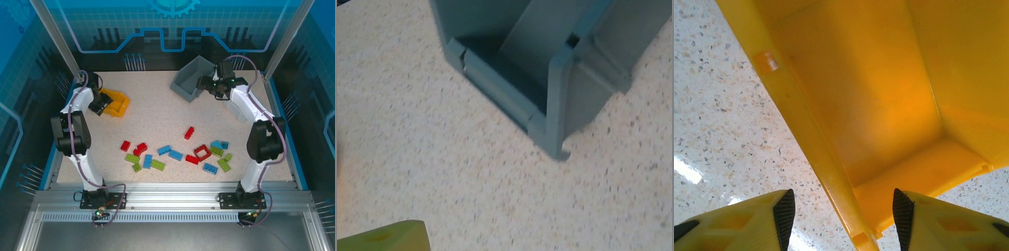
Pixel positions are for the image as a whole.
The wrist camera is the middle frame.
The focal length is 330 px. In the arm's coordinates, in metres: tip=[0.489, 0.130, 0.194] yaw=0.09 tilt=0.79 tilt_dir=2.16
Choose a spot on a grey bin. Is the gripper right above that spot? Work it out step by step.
Grey bin: at (525, 5)
Going straight down, the gripper lands at: (656, 202)
Error right in the image ≈ -0.107 m
Error up in the image ≈ 0.189 m
Image right, in the arm's axes = (cos(yaw), sin(yaw)) = (cos(0.09), sin(0.09)) = (0.996, 0.090)
Image up, in the arm's axes = (-sin(yaw), cos(yaw)) = (-0.090, 0.996)
Move = error right × image right + error up × image up = -0.107 × (0.996, 0.090) + 0.189 × (-0.090, 0.996) = (-0.124, 0.179) m
New position = tip + move = (0.489, 0.130) + (-0.124, 0.179) = (0.365, 0.309) m
Length of the move = √((-0.124)² + 0.179²) = 0.218 m
Lined up (within 0.02 m)? 0.218 ≥ 0.02, so no
